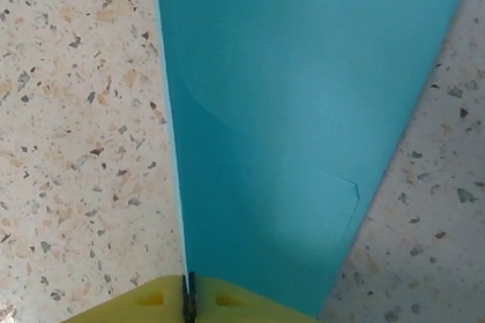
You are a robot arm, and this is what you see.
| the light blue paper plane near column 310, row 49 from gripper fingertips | 2.8 inches |
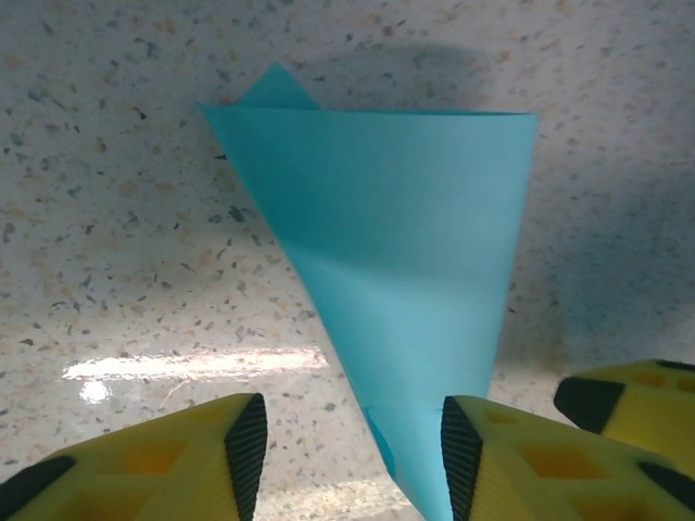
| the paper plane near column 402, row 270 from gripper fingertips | 2.2 inches |
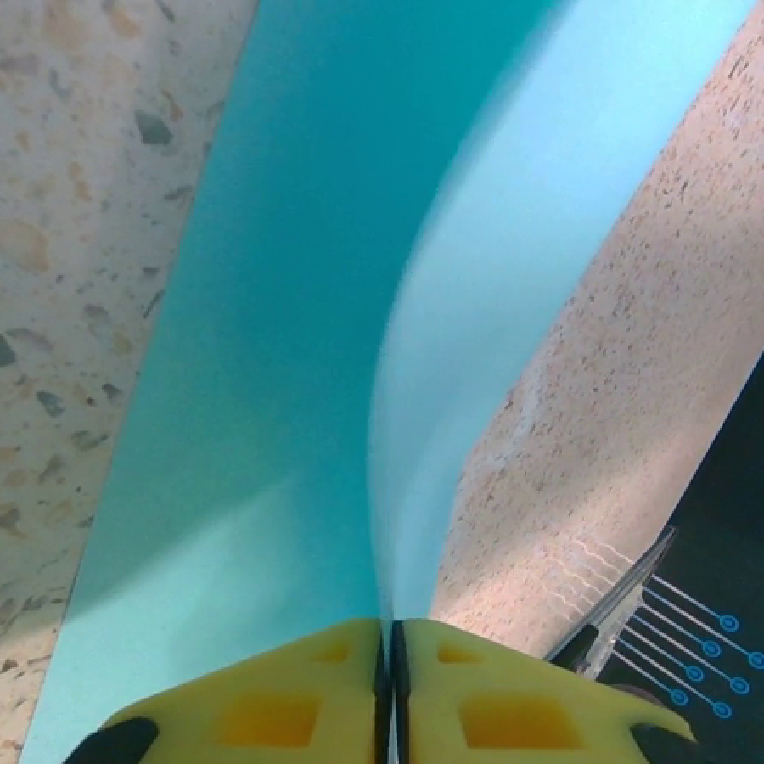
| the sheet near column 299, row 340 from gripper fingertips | 1.8 inches |
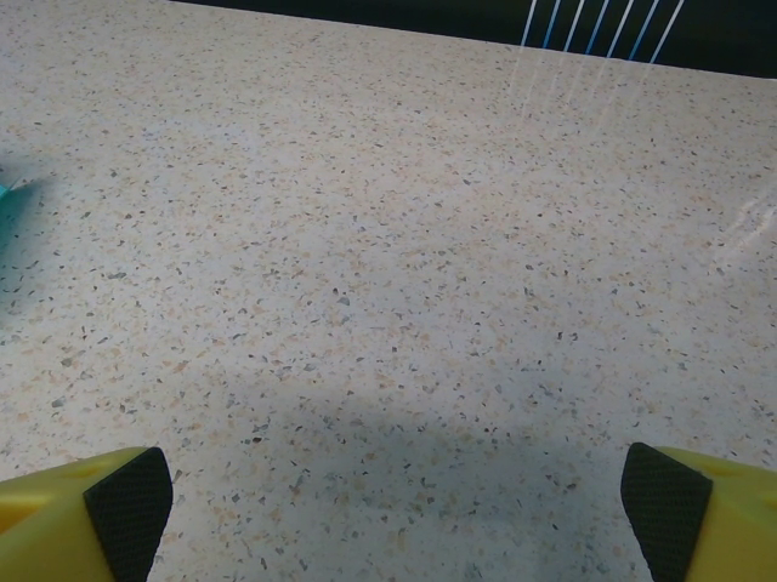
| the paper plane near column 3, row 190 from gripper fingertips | 9.6 inches |
